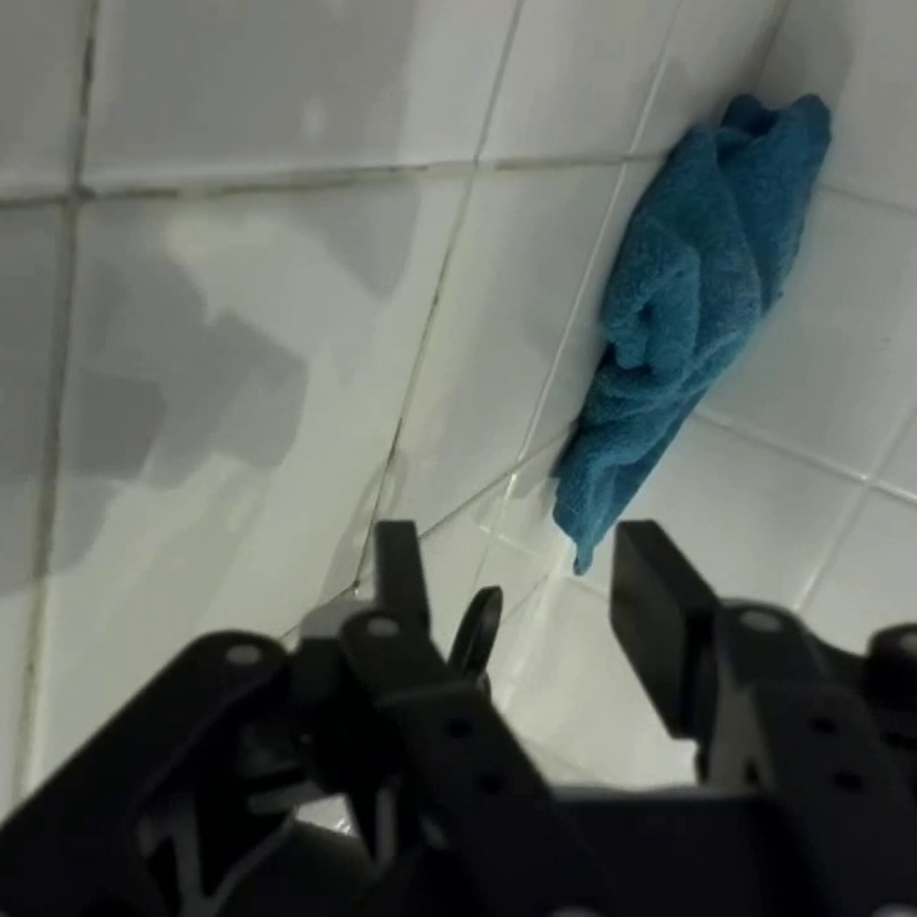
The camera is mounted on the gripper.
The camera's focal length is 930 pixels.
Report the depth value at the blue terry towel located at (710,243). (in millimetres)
The blue terry towel located at (710,243) has a depth from the camera of 335 millimetres.
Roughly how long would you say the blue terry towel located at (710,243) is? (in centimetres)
From one end to the other, the blue terry towel located at (710,243) is roughly 20.0 centimetres.
